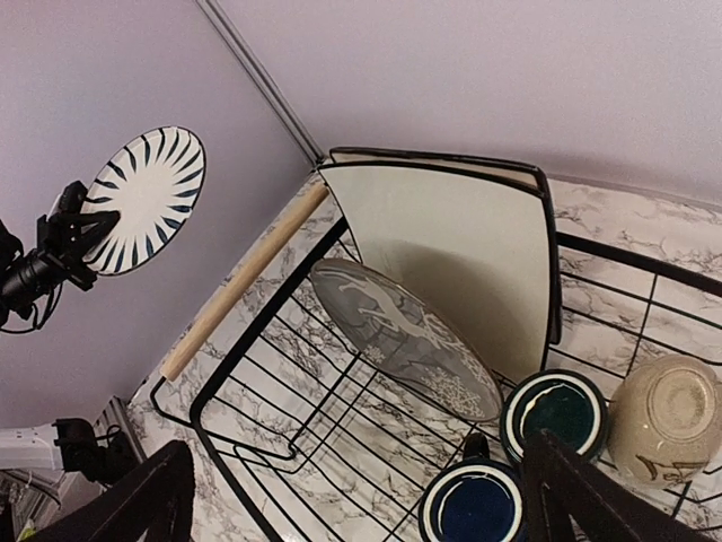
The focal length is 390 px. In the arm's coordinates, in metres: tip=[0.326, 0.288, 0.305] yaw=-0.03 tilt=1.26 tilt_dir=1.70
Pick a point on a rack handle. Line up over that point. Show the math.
Rack handle: pixel (223, 299)
Where the gripper would land: (480, 519)
Gap right in the image ≈ -0.183 m
Gap up in the image ≈ 0.196 m
Image right, in the arm's axes = (cos(yaw), sin(yaw)) = (cos(-0.03), sin(-0.03)) = (1.000, -0.030)
Image up, in the arm's axes = (-sin(yaw), cos(yaw)) = (0.030, 1.000)
Move = gap right × image right + gap up × image up = -0.183 × (1.000, -0.030) + 0.196 × (0.030, 1.000) = (-0.177, 0.201) m
New position = tip + move = (0.326, 0.288) + (-0.177, 0.201) = (0.149, 0.489) m
Length of the move = √((-0.177)² + 0.201²) = 0.268 m
Lined up to begin with (within 0.02 m)? 0.268 ≥ 0.02, so no
